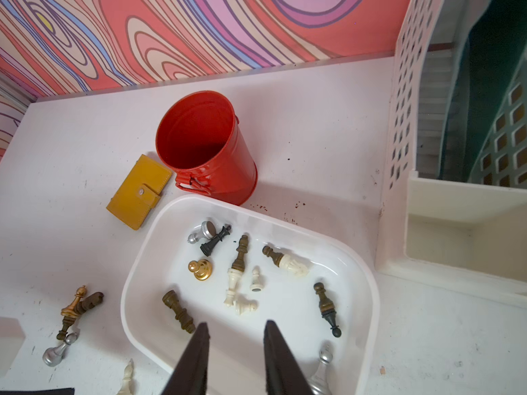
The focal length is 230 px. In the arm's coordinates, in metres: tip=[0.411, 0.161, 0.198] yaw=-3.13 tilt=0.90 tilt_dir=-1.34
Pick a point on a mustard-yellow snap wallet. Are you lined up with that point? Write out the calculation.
Mustard-yellow snap wallet: at (139, 192)
Going straight down, the gripper lands at: (283, 318)
Error right in the image ≈ -0.218 m
Error up in the image ≈ 0.170 m
Image right, in the arm's axes = (cos(yaw), sin(yaw)) = (cos(-3.13), sin(-3.13)) = (-1.000, -0.012)
Image up, in the arm's axes = (-sin(yaw), cos(yaw)) = (0.012, -1.000)
Move = error right × image right + error up × image up = -0.218 × (-1.000, -0.012) + 0.170 × (0.012, -1.000) = (0.220, -0.167) m
New position = tip + move = (0.411, 0.161) + (0.220, -0.167) = (0.631, -0.006) m
Distance to move = √(0.220² + (-0.167)²) = 0.276 m
Lined up (within 0.02 m)? 0.276 ≥ 0.02, so no
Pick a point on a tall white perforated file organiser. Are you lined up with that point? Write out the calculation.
Tall white perforated file organiser: at (406, 106)
Going straight down, the gripper lands at: (283, 318)
Error right in the image ≈ 0.145 m
Error up in the image ≈ 0.189 m
Image right, in the arm's axes = (cos(yaw), sin(yaw)) = (cos(-3.13), sin(-3.13)) = (-1.000, -0.012)
Image up, in the arm's axes = (-sin(yaw), cos(yaw)) = (0.012, -1.000)
Move = error right × image right + error up × image up = 0.145 × (-1.000, -0.012) + 0.189 × (0.012, -1.000) = (-0.143, -0.191) m
New position = tip + move = (0.411, 0.161) + (-0.143, -0.191) = (0.268, -0.030) m
Distance to move = √((-0.143)² + (-0.191)²) = 0.239 m
Lined up (within 0.02 m)? 0.239 ≥ 0.02, so no
